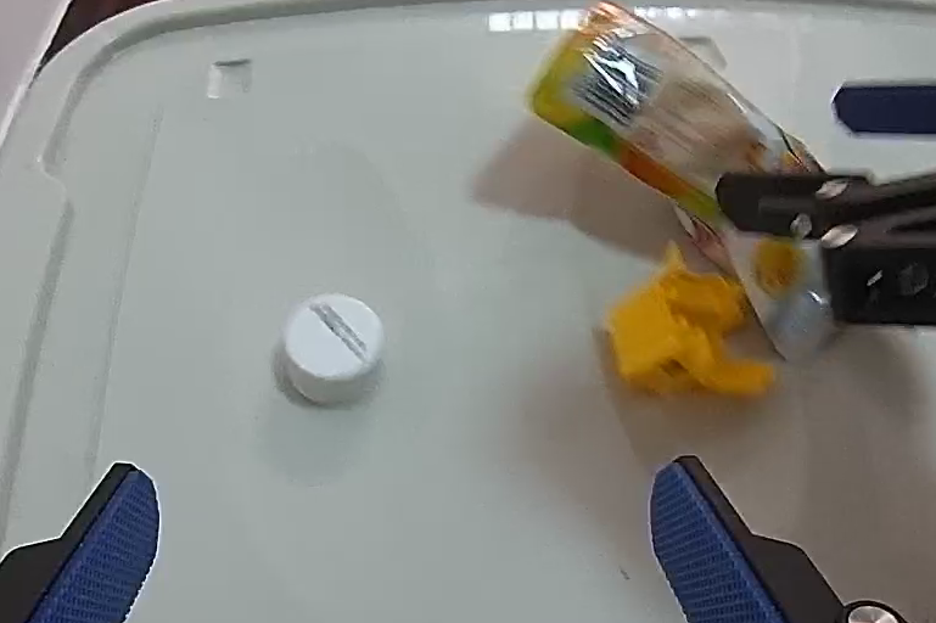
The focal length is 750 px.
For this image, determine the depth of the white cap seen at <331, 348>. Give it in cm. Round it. I'd say 23 centimeters.
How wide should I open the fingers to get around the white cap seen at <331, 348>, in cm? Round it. That'd be about 3 centimeters.
